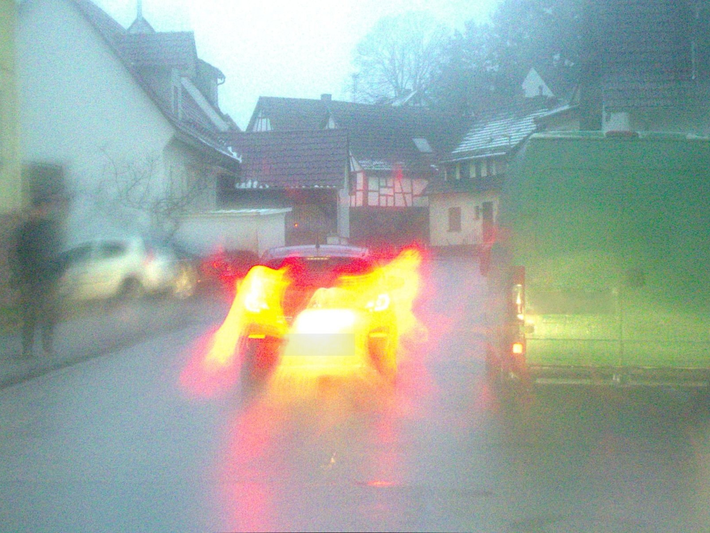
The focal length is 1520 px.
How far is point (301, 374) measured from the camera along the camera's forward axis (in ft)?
48.0

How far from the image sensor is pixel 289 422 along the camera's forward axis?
14.7 metres

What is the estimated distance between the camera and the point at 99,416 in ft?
43.8

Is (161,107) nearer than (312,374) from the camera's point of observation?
No

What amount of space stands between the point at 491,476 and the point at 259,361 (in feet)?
16.9

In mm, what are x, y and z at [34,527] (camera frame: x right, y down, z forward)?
(-1713, 1386, 8105)

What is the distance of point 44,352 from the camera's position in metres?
18.8

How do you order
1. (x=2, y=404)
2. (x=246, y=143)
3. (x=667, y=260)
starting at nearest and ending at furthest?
(x=667, y=260) < (x=2, y=404) < (x=246, y=143)

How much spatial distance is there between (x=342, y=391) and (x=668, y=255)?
139 inches

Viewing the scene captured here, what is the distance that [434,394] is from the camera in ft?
48.3

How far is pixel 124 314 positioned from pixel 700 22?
652 inches

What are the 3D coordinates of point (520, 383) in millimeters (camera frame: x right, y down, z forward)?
(1408, 990, 12981)

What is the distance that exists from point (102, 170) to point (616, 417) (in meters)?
35.5

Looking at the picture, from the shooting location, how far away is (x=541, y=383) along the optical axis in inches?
509

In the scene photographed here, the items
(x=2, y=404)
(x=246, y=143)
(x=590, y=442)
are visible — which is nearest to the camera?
(x=590, y=442)

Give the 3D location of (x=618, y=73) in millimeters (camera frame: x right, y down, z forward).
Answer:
(6278, -4577, 36348)

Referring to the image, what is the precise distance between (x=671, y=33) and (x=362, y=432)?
27.0m

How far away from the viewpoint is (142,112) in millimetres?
46779

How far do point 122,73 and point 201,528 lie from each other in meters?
39.9

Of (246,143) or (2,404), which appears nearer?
(2,404)

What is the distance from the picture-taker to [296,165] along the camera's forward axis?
59.6 meters

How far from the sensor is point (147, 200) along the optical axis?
153ft
